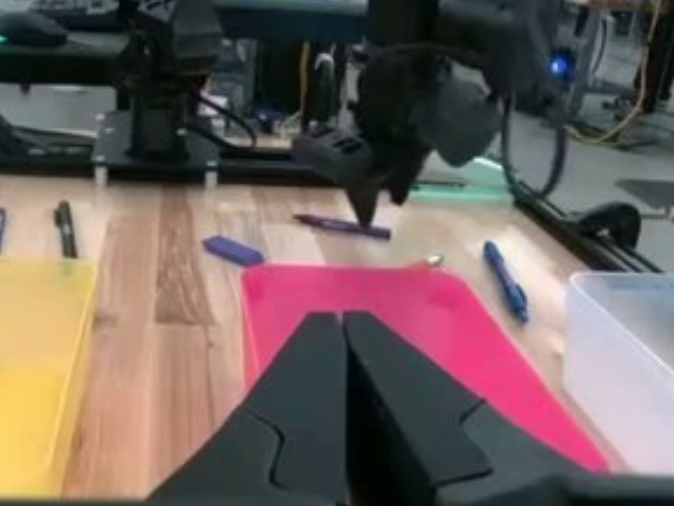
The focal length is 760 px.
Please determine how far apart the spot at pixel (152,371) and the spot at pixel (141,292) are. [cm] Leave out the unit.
9.7
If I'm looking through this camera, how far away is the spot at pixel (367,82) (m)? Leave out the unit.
0.555
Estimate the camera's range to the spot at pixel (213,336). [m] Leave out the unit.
0.465
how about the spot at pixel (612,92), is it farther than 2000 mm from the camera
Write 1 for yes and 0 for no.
1
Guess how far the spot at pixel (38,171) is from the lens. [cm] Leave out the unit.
69.1
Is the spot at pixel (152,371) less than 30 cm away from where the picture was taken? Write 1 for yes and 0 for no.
0
